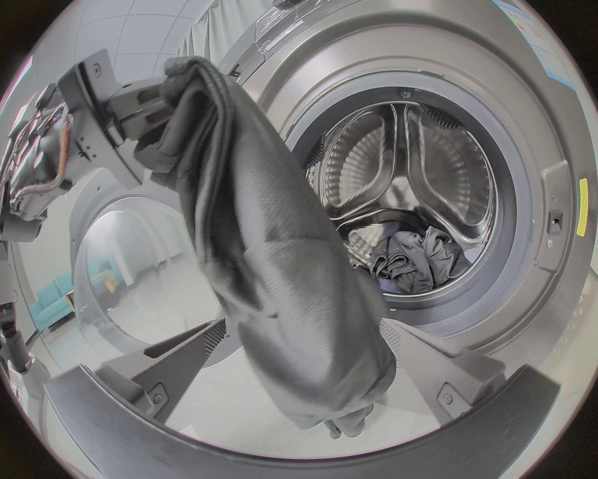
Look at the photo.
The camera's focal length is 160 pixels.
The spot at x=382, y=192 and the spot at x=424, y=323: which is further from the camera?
the spot at x=382, y=192
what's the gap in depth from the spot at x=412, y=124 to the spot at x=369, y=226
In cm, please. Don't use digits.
seventeen centimetres
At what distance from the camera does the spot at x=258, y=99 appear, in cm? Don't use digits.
nineteen centimetres
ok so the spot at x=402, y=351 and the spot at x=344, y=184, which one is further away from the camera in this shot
the spot at x=344, y=184
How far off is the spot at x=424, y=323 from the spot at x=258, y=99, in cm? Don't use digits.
thirty-nine centimetres
